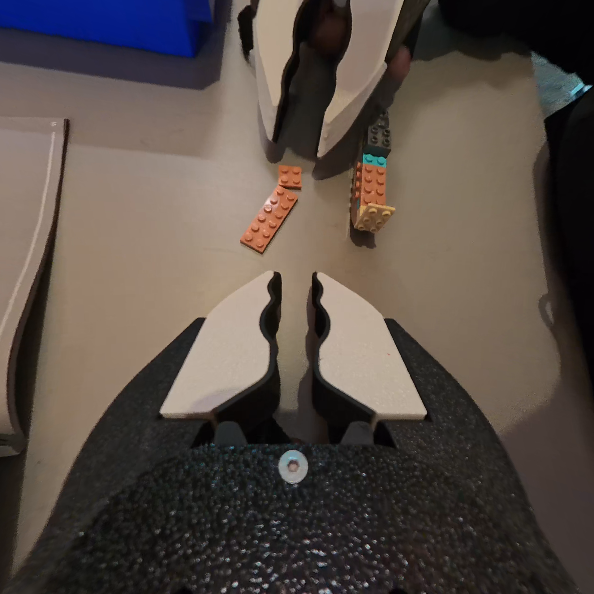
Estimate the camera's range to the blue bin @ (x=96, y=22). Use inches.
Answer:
6.7
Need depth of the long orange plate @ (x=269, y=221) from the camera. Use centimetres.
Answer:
15.9
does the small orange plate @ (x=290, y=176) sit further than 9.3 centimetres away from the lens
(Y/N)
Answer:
Y
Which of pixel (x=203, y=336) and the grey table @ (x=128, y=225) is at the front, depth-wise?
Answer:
pixel (x=203, y=336)
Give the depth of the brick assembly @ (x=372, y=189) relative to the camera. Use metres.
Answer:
0.157
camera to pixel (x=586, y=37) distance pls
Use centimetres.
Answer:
22.8
